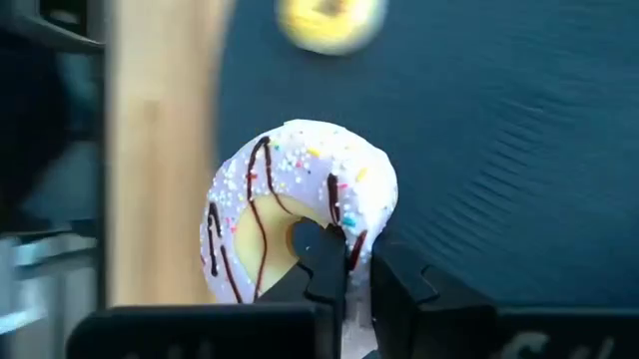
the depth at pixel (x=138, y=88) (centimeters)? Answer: Approx. 23.4 cm.
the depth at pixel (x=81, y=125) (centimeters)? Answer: Approx. 25.3 cm.
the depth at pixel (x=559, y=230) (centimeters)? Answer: Approx. 13.8 cm.
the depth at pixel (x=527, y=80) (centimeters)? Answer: Approx. 14.6 cm.
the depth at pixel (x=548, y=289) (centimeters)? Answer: Approx. 13.9 cm.
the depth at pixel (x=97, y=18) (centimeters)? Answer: Approx. 24.7 cm.
